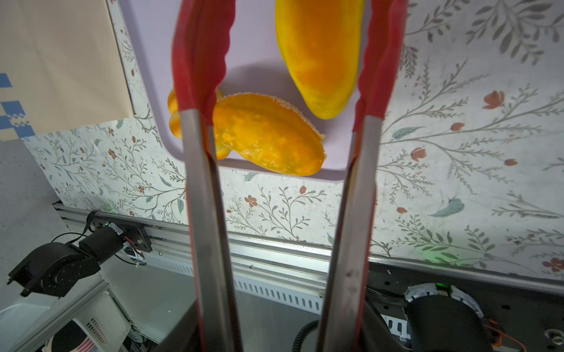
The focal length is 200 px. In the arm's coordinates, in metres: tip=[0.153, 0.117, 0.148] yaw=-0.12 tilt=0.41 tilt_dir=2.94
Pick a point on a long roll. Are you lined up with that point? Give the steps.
Long roll: at (320, 55)
Going straight down, the gripper lands at: (328, 170)
Gap right in the picture ≈ -0.008 m
Gap up in the picture ≈ 0.097 m
Picture right, in the arm's axes = (cos(yaw), sin(yaw)) = (cos(-0.12), sin(-0.12)) = (0.993, -0.120)
Picture up, in the arm's axes = (-sin(yaw), cos(yaw)) = (0.120, 0.993)
Move = gap right × picture right + gap up × picture up = -0.008 × (0.993, -0.120) + 0.097 × (0.120, 0.993) = (0.004, 0.097) m
Target = tip + move = (0.153, 0.117) + (0.004, 0.097) = (0.157, 0.214) m
Distance to move = √(0.004² + 0.097²) = 0.097 m
Lined up (within 0.02 m)? 0.097 ≥ 0.02, so no
